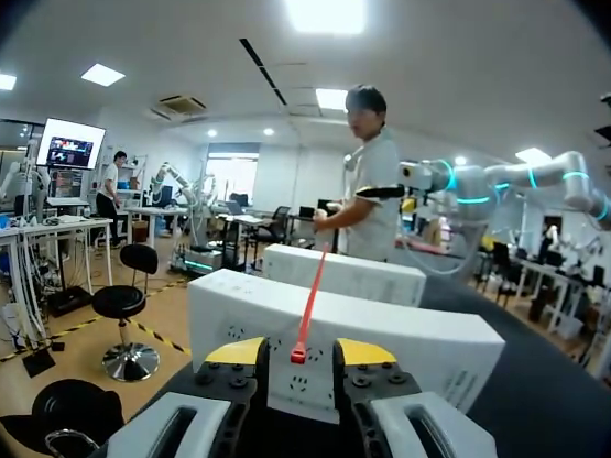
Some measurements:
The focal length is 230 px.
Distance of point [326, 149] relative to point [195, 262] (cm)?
384.5
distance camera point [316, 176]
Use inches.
204.8
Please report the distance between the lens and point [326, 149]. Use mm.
5106
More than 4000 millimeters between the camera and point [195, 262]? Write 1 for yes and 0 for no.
0
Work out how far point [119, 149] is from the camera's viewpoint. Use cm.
322.6
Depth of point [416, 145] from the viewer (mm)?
4300
